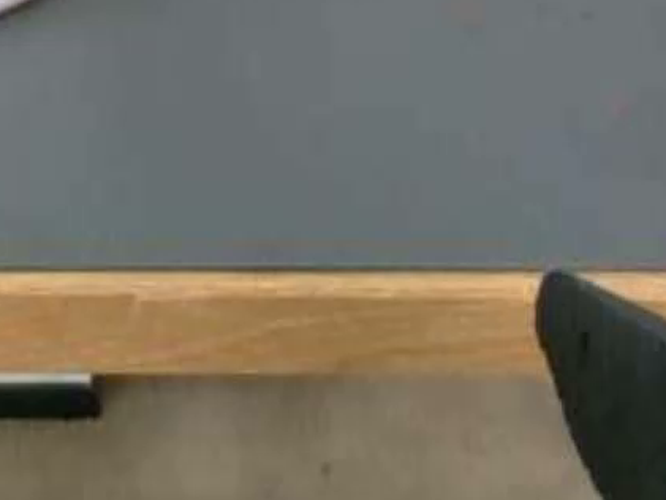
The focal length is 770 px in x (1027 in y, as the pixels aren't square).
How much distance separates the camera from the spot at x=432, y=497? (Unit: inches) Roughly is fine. Around 45in.
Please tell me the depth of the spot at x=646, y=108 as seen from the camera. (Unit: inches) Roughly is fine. Around 11in.
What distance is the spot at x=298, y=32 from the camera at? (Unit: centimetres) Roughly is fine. Around 28cm.
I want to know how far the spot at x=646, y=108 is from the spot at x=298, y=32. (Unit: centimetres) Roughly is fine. Around 12cm.
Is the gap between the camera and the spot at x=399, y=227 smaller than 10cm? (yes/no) No.
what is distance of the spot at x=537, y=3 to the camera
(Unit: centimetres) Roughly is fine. Around 33cm.
